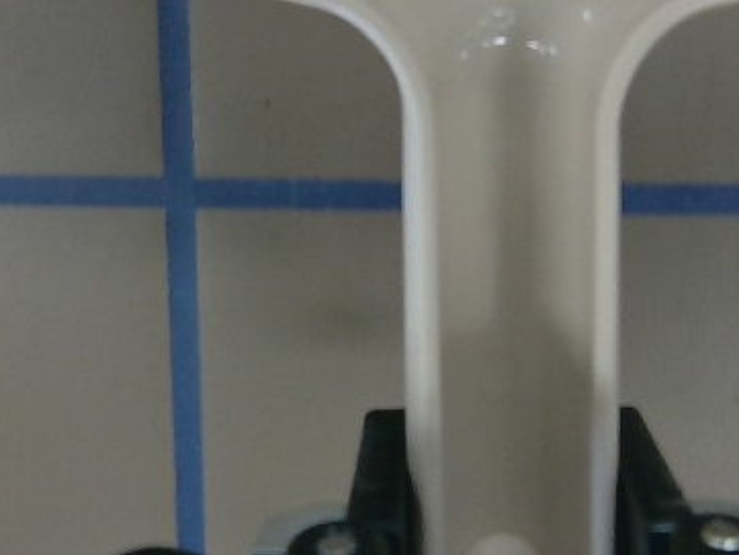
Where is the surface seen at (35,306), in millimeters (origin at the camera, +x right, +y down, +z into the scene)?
(-111, 9, 328)

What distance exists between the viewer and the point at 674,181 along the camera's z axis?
301 millimetres

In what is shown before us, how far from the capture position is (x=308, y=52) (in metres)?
0.302

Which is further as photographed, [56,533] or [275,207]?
[56,533]

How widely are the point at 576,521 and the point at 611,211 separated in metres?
0.045

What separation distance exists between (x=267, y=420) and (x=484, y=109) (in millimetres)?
210

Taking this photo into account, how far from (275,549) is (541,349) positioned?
0.052 metres

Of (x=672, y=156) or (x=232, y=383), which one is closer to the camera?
(x=672, y=156)

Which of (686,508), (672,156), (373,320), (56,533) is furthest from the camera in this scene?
(56,533)

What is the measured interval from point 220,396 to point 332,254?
0.062 metres

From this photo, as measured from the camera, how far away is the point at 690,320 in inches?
12.20

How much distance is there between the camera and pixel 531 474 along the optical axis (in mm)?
145

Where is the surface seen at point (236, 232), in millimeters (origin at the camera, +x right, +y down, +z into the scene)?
(-43, -15, 317)

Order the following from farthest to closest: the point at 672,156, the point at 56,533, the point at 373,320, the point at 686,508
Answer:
the point at 56,533
the point at 373,320
the point at 672,156
the point at 686,508

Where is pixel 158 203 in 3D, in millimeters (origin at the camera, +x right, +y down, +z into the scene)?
(-69, -24, 317)

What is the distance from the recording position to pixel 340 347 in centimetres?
32.2

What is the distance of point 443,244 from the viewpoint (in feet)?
0.458

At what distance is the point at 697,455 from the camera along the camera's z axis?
32.0cm

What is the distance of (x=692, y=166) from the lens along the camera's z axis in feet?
0.981

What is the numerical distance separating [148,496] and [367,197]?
0.129 m

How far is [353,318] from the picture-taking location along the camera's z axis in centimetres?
32.0

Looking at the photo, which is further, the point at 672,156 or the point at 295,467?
the point at 295,467
